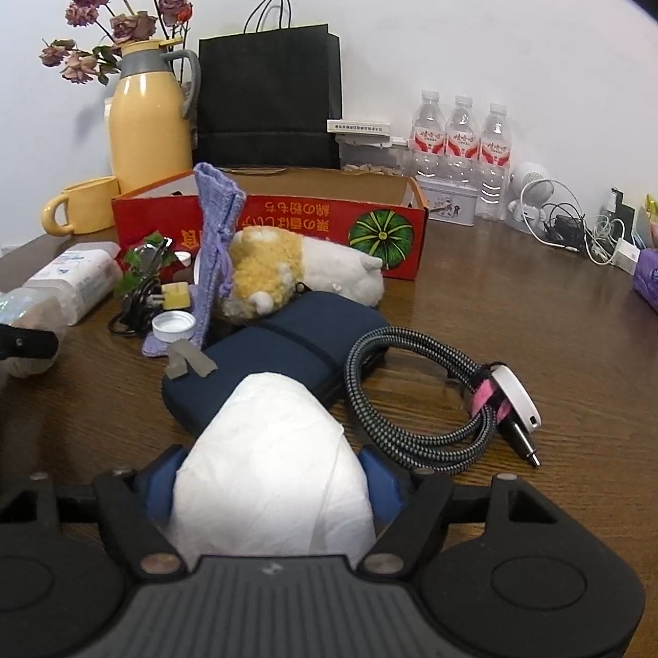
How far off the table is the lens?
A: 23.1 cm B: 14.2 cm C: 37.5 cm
B
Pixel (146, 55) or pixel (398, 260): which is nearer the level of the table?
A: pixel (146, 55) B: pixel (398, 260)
B
